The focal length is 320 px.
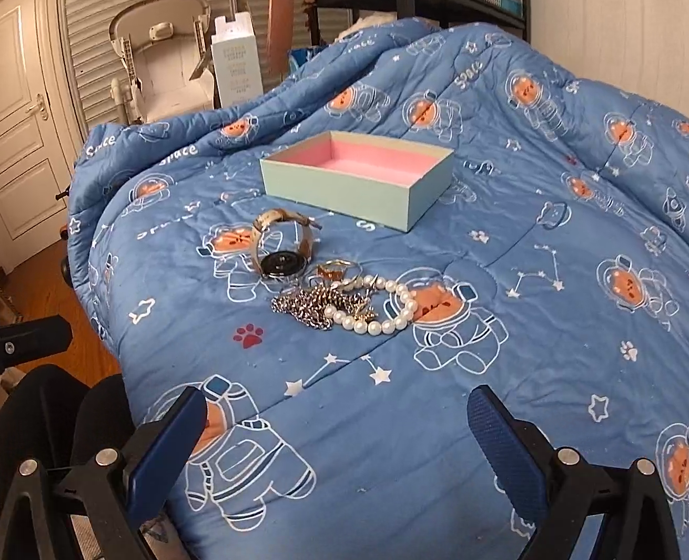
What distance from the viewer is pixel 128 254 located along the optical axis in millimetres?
303

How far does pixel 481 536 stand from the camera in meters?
0.111

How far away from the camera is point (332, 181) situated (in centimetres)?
33.2

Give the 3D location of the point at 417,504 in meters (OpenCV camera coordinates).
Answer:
(0.037, 0.110, 0.128)

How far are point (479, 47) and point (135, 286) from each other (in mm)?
635

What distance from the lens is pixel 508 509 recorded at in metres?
0.119

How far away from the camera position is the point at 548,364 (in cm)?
19.1

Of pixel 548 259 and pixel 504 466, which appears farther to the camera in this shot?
pixel 548 259

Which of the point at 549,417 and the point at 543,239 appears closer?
the point at 549,417

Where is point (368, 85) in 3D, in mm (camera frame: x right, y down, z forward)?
(43, -337, 488)

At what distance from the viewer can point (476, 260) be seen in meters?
0.286

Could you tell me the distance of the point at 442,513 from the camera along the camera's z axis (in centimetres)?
12.3

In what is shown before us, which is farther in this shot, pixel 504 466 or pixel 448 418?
pixel 448 418

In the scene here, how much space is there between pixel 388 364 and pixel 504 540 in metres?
0.131

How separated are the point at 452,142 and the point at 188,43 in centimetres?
141.7

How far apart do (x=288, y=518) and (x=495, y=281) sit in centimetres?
24.2

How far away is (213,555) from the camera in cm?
10.7

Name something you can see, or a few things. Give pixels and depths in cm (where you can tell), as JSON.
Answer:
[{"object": "blue space-print quilt", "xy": [571, 270], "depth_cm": 26.8}, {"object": "ring", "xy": [332, 269]}, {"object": "silver chain", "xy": [316, 304]}, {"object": "pearl bracelet", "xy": [382, 313]}, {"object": "wristwatch", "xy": [280, 249], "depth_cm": 30.1}, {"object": "white high chair", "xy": [167, 61], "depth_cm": 110.3}]
